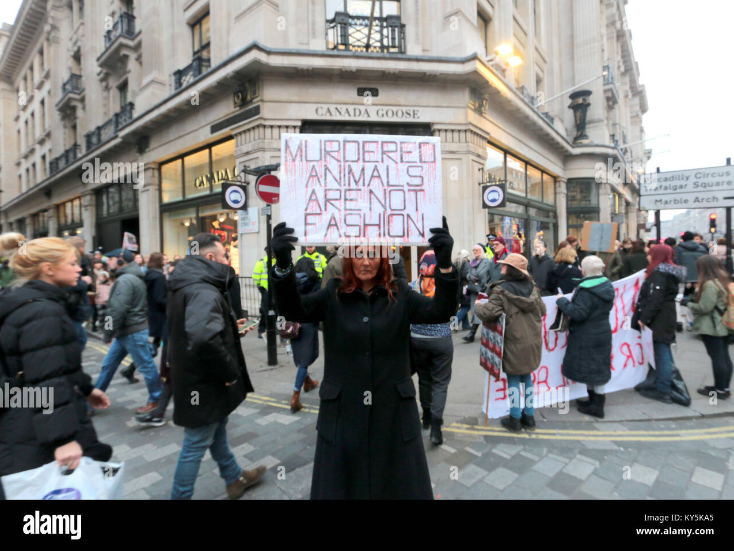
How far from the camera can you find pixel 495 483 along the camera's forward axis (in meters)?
3.09

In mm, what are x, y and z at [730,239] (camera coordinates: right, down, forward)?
(7475, -738, 7285)

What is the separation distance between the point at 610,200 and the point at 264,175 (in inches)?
935

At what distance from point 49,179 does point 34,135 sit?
8797 mm

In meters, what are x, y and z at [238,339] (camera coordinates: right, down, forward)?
(-1.14, 0.57, 3.17)

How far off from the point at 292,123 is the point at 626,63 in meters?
42.5

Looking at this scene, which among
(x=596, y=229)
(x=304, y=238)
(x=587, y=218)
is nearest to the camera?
(x=304, y=238)

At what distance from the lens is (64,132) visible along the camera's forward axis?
24.2m

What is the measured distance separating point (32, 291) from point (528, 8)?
880 inches

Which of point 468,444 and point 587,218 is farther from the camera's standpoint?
point 587,218

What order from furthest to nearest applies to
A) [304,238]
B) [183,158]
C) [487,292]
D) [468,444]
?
[183,158] → [487,292] → [468,444] → [304,238]

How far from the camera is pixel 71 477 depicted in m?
1.79

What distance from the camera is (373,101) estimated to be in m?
10.9

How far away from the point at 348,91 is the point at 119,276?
8653mm

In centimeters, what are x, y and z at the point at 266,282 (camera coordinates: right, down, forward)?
(-238, 17, 843)

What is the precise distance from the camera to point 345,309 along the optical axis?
7.11 feet

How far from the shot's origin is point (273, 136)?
1060 cm

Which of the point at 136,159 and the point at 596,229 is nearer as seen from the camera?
the point at 596,229

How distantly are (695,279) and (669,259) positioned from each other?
4.61m

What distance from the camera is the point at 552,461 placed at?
342 cm

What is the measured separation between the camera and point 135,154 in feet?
53.2

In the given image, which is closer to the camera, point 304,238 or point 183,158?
point 304,238

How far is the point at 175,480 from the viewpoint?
2621 mm
